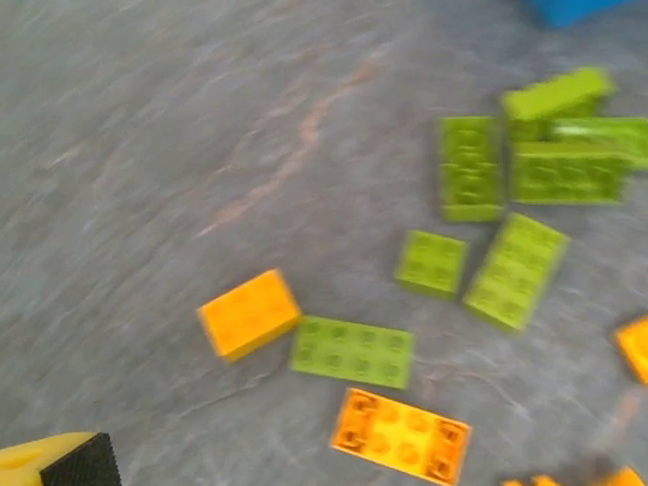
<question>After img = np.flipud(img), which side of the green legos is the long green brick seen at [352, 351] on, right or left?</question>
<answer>Left.</answer>
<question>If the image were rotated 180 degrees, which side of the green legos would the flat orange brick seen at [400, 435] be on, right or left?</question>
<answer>Right.</answer>
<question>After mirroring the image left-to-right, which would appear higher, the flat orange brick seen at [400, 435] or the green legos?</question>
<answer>The green legos.</answer>
